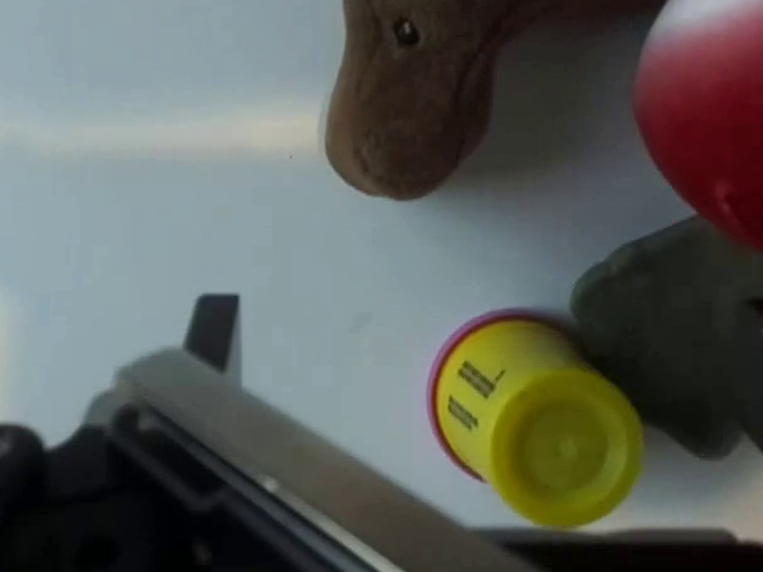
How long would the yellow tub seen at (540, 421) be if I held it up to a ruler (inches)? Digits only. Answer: 2.6
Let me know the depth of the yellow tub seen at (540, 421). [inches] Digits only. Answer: 8.6
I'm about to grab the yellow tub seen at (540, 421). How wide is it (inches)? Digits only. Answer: 1.5
